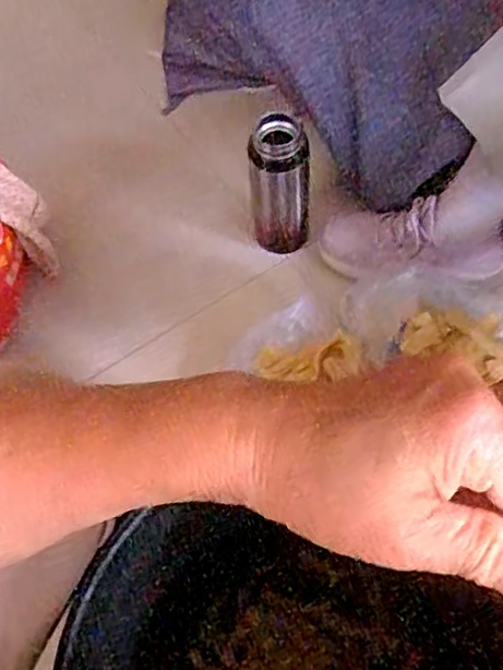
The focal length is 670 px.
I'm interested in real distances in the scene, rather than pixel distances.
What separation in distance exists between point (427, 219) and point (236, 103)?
1.240 ft

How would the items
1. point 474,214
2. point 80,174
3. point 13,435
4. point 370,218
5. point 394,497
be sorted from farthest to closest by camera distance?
point 80,174 > point 370,218 > point 474,214 > point 13,435 > point 394,497

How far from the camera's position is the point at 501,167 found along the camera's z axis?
2.460ft

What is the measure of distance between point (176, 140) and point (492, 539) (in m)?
0.977

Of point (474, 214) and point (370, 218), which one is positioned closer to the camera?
point (474, 214)

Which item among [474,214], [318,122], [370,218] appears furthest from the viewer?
[318,122]

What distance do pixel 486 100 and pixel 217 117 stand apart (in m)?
0.444

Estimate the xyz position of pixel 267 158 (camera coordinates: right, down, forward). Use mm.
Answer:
(19, -202, 766)

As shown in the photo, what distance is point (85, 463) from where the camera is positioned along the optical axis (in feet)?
0.813

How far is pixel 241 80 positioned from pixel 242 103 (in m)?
0.032

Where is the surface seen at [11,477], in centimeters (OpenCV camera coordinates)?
(-9.0, 5.3, 25.2)

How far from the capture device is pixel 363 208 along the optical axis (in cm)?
86.2

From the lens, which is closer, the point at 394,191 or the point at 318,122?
the point at 394,191

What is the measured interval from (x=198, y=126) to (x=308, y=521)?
0.921 m

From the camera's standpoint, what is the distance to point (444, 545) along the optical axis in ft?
0.677

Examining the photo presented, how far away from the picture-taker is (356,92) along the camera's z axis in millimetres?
966

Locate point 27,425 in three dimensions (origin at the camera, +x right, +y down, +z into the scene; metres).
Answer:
(-0.085, 0.034, 0.255)

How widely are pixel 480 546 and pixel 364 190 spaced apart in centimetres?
70.8

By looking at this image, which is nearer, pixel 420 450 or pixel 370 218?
pixel 420 450

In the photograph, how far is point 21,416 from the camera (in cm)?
25.9

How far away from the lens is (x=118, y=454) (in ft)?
0.801

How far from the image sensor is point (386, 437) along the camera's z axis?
0.212 metres

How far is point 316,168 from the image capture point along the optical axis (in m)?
1.011
